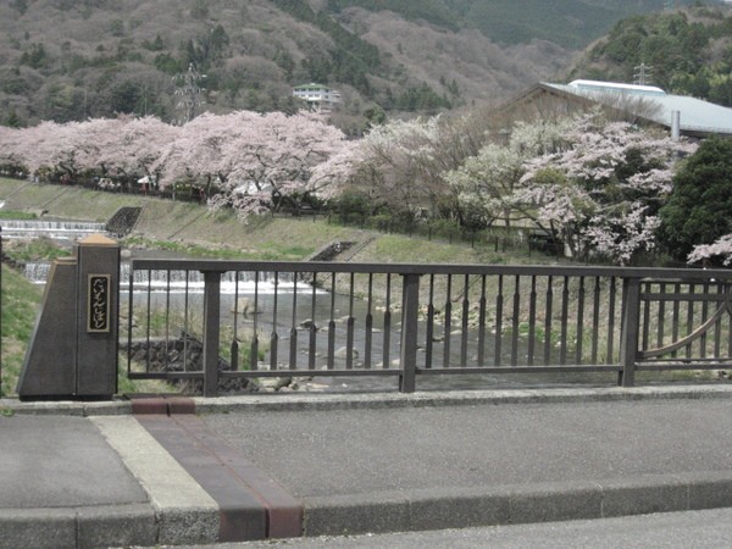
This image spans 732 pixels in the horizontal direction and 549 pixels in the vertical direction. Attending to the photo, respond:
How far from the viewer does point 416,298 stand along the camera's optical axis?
8.73 meters

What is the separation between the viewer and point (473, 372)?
9086 millimetres

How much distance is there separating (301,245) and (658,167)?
21377mm

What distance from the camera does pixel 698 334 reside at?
393 inches

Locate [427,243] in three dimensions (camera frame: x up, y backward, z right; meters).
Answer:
(1.36, -44.28, 2.69)

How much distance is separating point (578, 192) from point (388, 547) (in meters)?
31.4

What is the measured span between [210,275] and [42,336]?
1.38 m

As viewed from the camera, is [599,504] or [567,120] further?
[567,120]

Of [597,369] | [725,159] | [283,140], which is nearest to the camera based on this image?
[597,369]

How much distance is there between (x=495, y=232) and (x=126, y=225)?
112 ft

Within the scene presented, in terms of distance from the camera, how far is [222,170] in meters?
65.2

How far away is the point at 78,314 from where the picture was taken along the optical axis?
24.7 ft

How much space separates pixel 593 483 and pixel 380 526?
4.91ft

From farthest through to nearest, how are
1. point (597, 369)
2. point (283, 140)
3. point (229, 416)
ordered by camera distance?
point (283, 140) → point (597, 369) → point (229, 416)

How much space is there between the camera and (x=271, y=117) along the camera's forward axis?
63.2 m

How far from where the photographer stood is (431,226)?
1831 inches

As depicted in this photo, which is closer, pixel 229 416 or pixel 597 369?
pixel 229 416

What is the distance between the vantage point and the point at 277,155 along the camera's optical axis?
61.7 metres

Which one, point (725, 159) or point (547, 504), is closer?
point (547, 504)

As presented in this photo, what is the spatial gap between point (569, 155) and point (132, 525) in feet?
109

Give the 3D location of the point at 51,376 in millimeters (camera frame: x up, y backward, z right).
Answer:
(-754, -7508, -2325)

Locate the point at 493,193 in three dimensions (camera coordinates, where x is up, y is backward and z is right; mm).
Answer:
(3310, -41375, 5201)

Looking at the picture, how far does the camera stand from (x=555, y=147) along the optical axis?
1563 inches
